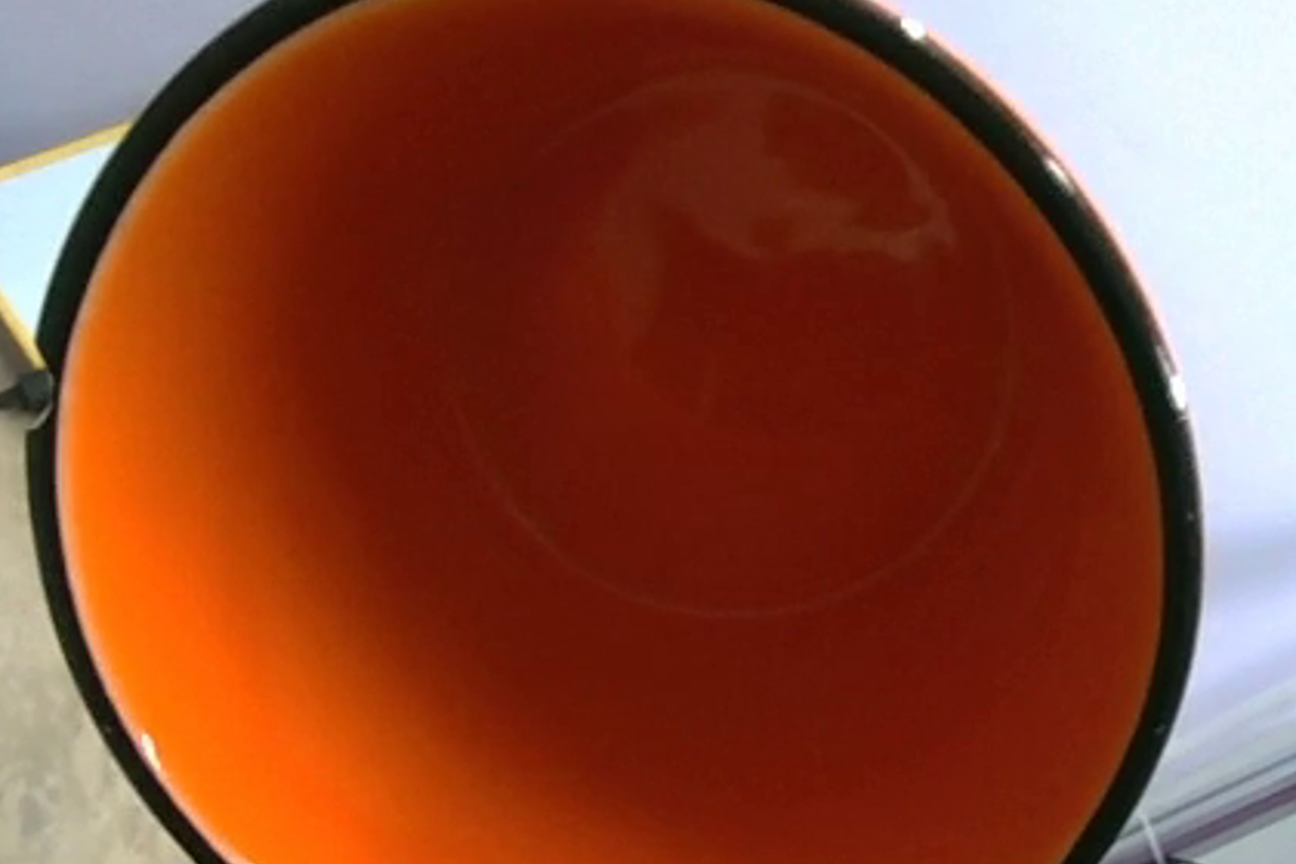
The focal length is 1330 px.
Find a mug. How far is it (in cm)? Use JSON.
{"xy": [461, 640], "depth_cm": 13.7}
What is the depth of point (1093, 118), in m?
0.815
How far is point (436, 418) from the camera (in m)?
0.141
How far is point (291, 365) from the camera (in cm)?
11.5
